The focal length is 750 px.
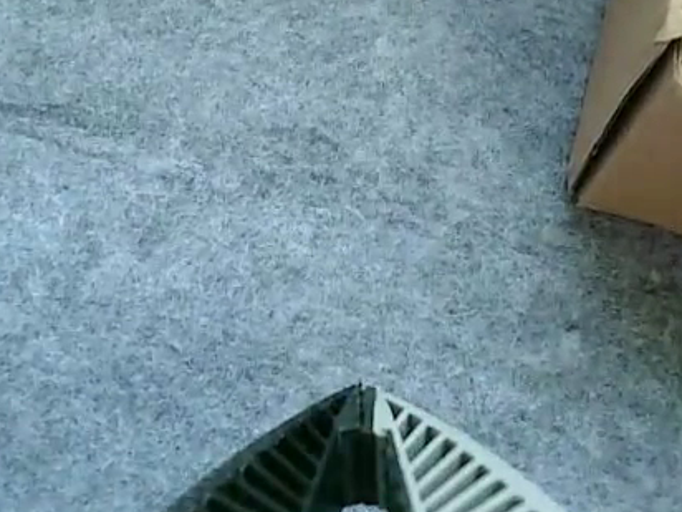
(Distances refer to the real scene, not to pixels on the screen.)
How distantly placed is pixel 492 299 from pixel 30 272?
0.103m

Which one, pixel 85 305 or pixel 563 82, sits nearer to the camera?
pixel 85 305

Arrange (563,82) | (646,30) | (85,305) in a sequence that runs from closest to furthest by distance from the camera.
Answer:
(646,30) < (85,305) < (563,82)

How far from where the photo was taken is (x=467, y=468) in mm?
104

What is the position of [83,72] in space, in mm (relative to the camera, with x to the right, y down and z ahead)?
(-62, -44, 189)

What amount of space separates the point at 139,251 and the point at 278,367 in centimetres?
4.1

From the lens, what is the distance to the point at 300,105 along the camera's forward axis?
0.618 ft

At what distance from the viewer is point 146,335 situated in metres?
0.166

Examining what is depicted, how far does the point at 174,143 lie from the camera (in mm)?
183

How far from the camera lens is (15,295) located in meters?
0.169

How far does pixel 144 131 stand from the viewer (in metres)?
0.184

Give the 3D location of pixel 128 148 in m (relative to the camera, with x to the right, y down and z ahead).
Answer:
(-0.050, -0.025, 0.182)

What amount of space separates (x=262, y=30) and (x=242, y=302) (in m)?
0.073

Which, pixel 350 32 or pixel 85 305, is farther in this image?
pixel 350 32

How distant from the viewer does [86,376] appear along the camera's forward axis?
16.3 cm

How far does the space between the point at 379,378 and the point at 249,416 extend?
29mm

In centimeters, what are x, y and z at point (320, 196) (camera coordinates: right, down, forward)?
(-0.5, -1.4, 18.0)

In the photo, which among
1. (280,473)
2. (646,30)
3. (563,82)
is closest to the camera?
(280,473)

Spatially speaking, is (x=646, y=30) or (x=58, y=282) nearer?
(x=646, y=30)

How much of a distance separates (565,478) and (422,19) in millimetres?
121

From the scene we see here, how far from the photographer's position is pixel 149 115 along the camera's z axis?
0.186 meters

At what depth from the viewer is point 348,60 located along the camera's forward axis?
0.194 meters

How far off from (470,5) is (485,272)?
0.075 meters
